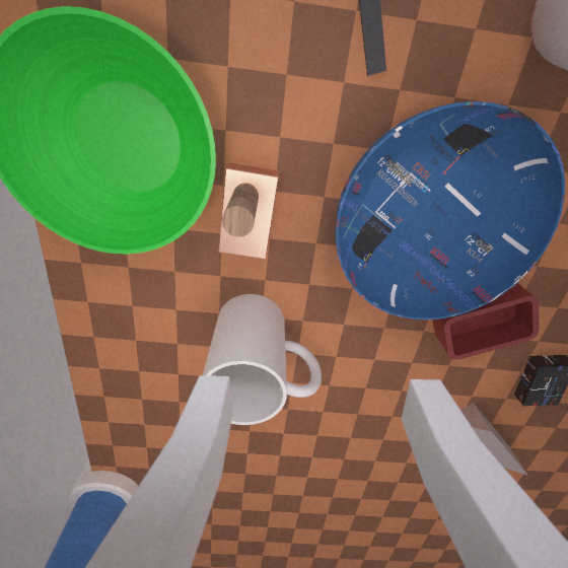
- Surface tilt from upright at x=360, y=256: 45 deg
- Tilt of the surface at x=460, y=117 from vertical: 34 deg
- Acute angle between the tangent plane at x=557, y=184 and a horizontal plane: 85 deg
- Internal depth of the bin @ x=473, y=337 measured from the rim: 29 mm
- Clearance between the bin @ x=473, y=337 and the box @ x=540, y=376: 60 mm
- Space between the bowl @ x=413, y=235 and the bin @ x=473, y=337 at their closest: 20 mm
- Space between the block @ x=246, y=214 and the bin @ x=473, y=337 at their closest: 180 mm
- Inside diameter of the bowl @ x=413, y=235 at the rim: 164 mm
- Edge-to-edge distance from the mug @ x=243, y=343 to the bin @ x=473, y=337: 123 mm
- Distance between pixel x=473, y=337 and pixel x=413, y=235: 134 mm
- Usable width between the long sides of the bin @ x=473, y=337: 43 mm
